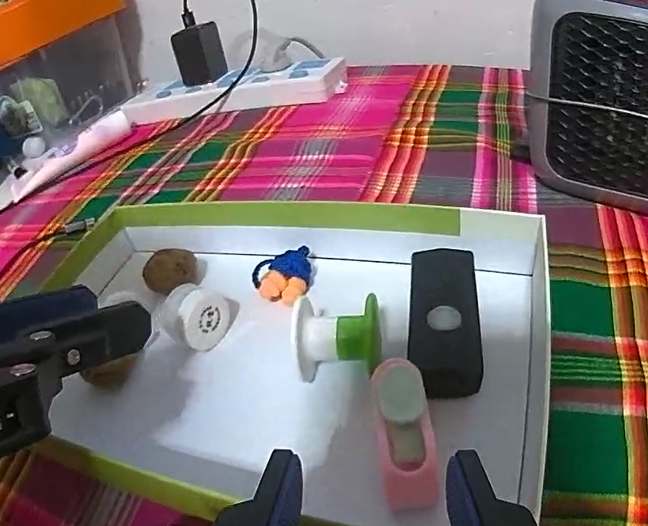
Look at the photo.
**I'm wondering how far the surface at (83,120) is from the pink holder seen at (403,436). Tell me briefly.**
Somewhere around 617 mm.

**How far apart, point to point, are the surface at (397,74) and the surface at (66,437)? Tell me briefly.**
Straight line: 446 mm.

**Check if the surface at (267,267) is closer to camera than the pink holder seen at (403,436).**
No.

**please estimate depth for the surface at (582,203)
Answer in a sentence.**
I'd estimate 254 mm.

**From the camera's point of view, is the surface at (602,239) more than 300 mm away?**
No.

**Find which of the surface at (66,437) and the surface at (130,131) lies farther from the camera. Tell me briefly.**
the surface at (130,131)

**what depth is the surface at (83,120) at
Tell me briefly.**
Looks like 584 mm.

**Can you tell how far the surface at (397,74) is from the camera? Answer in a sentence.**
It's roughly 484 mm from the lens.

